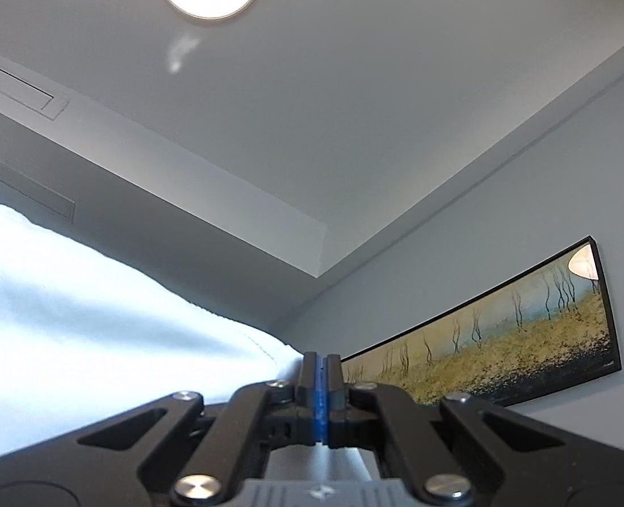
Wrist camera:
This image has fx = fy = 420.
Pixel (67, 85) has a depth from the camera of 7 ft.
The distance of pixel (201, 283) from pixel (490, 2) is about 8 ft.
Along the camera's viewing axis, pixel (201, 283) is 9 ft out.
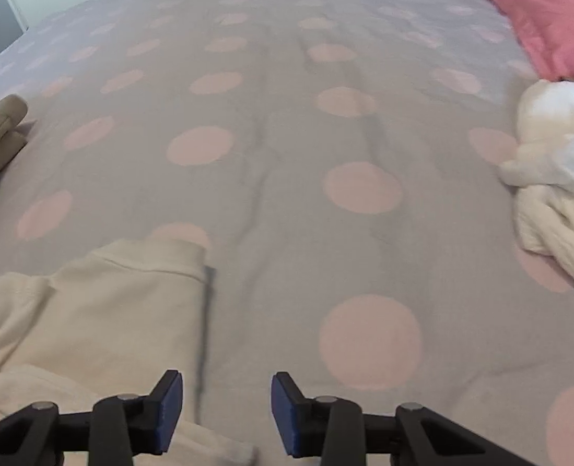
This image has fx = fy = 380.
The cream garment at pixel (110, 312) has a depth from the camera of 1 ft.
Along the camera's viewing axis, pixel (265, 285) is 1 ft out.
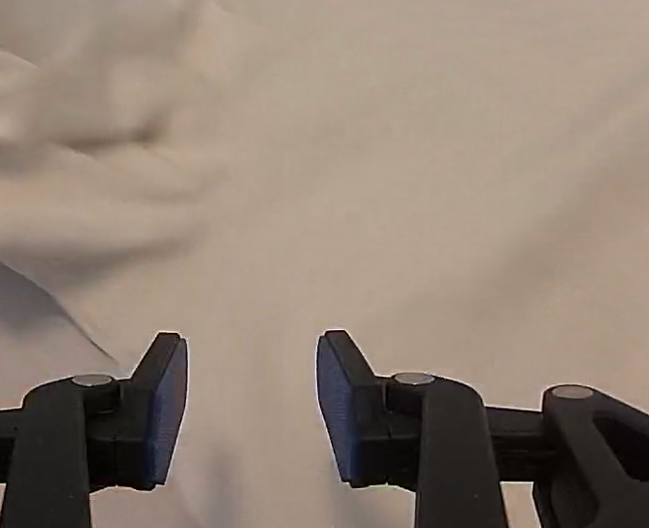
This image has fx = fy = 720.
The cream T-shirt at pixel (496, 131) has a depth from the camera of 1 ft.
Along the camera's viewing axis, pixel (77, 292) is 1 ft out.
